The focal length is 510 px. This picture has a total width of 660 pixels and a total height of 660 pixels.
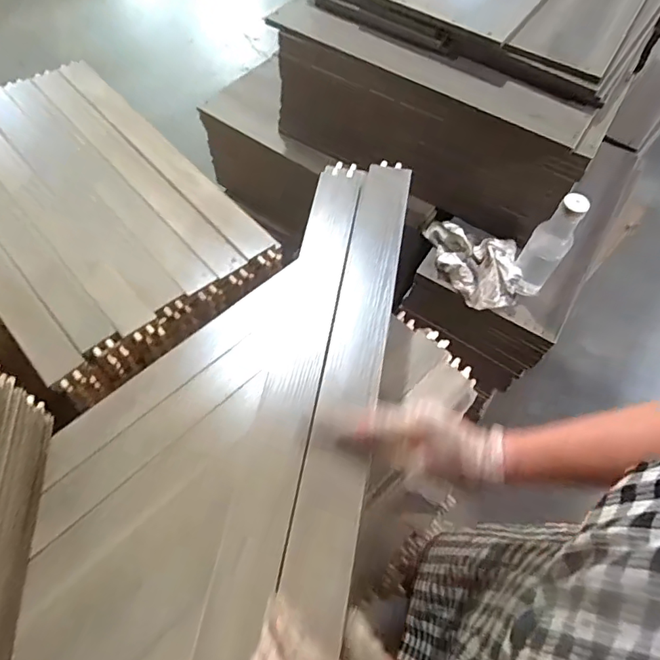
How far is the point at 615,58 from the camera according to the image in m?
0.833

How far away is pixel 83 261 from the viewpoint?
79.3 centimetres

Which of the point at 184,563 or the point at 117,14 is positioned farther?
the point at 117,14

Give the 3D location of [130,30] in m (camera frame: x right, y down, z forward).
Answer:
(-0.903, -1.358, 2.308)

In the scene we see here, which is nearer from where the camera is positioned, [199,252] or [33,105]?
[199,252]

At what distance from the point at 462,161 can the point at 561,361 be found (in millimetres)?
695

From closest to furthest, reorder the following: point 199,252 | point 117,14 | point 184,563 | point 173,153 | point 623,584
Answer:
point 623,584, point 184,563, point 199,252, point 173,153, point 117,14

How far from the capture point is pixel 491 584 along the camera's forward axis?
0.497m

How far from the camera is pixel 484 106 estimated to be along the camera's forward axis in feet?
2.633

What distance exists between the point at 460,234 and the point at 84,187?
25.86 inches

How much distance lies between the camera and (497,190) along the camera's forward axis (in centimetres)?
93.2

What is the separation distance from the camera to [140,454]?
643 millimetres

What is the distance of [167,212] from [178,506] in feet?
1.570

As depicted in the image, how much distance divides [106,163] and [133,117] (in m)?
0.117

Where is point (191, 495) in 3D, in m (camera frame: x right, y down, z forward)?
(-0.168, 0.201, 0.618)

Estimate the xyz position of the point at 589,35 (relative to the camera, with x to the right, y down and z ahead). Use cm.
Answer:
(43.0, -48.7, 84.3)

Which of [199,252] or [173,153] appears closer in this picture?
[199,252]

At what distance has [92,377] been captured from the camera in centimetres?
73.9

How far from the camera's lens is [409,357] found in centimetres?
74.3

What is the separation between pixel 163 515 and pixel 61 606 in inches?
5.30

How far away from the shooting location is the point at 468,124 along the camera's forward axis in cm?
84.4

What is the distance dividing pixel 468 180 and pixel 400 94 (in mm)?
204

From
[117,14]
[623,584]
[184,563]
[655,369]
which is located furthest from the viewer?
[117,14]
